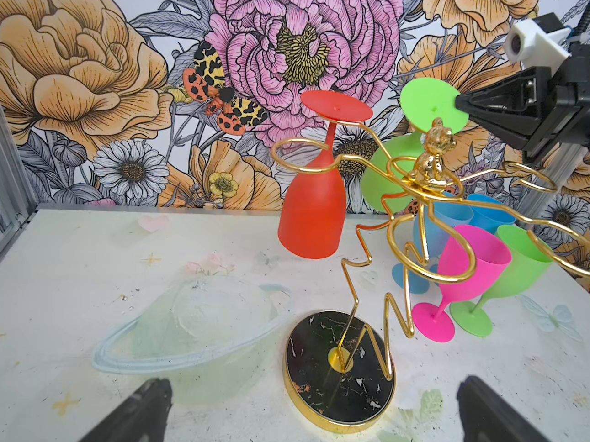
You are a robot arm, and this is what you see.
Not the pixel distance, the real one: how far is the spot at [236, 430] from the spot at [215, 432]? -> 22 millimeters
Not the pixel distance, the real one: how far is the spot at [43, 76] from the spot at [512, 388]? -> 845 millimeters
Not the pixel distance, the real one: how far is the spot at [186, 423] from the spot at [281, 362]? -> 129 millimeters
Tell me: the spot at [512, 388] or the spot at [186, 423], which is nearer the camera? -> the spot at [186, 423]
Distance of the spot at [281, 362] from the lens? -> 425 millimeters
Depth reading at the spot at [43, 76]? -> 505 millimeters
